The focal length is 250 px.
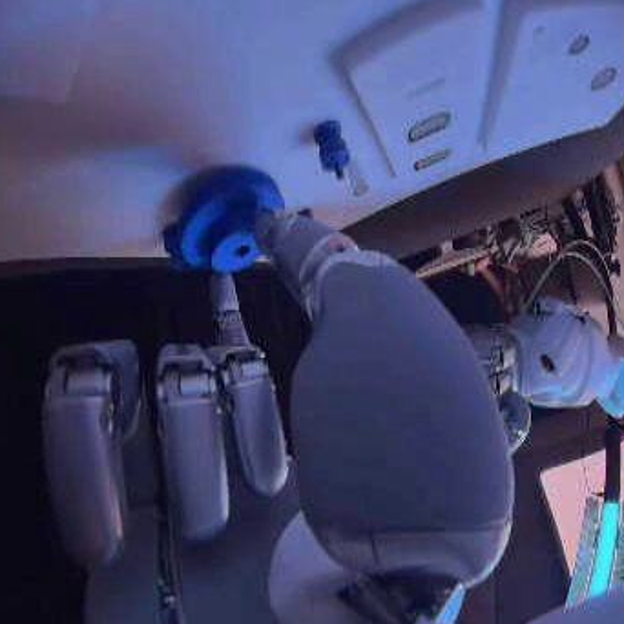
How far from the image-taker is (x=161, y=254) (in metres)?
0.158

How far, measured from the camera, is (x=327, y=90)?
0.260ft

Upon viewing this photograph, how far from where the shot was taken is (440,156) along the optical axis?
13.6cm

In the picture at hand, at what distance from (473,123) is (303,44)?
0.106m

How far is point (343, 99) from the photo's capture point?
8.6cm

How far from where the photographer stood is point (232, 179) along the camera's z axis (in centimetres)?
10.3

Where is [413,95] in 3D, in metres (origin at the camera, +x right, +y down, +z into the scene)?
(0.042, -0.071, 0.082)

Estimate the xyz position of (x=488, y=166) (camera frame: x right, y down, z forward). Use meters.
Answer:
(0.159, -0.104, 0.177)

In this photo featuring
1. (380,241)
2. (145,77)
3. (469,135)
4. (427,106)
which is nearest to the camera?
(145,77)

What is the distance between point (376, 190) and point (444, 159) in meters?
0.055

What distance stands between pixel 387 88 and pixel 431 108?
30 millimetres

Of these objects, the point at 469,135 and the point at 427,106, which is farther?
the point at 469,135

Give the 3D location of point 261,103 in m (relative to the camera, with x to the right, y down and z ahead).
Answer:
(-0.017, -0.061, 0.076)

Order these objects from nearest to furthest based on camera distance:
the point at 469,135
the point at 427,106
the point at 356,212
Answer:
the point at 427,106
the point at 469,135
the point at 356,212

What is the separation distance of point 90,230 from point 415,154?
0.185m

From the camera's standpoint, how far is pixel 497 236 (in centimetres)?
113.6

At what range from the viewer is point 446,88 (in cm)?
8.0

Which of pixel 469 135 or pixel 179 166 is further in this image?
pixel 469 135

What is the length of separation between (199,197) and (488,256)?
5.153 feet

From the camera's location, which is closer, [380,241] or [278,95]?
[278,95]

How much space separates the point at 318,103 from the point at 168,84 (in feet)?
0.183

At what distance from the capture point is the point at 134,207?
0.319 feet

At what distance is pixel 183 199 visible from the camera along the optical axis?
0.111 m
